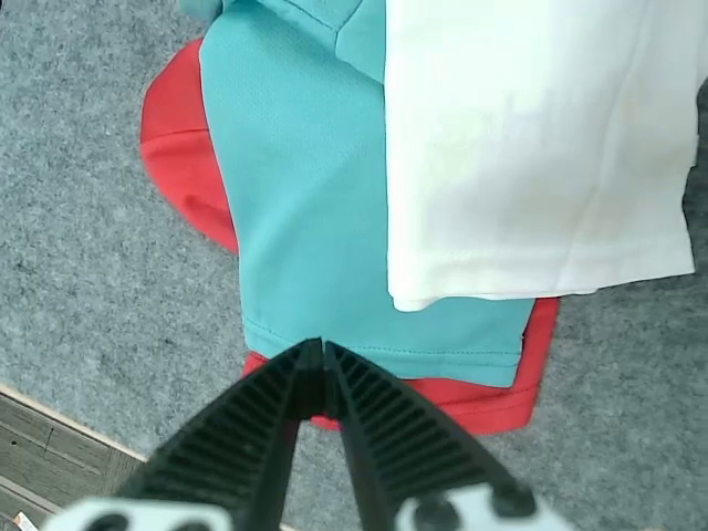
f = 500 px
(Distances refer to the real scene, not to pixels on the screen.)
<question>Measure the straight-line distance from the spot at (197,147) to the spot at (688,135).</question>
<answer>About 21.7 cm</answer>
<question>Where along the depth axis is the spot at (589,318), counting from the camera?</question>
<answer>About 24.0 cm</answer>
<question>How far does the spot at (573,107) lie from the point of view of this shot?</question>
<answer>About 17.6 cm</answer>
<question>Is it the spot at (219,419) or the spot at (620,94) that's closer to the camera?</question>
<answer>The spot at (219,419)</answer>
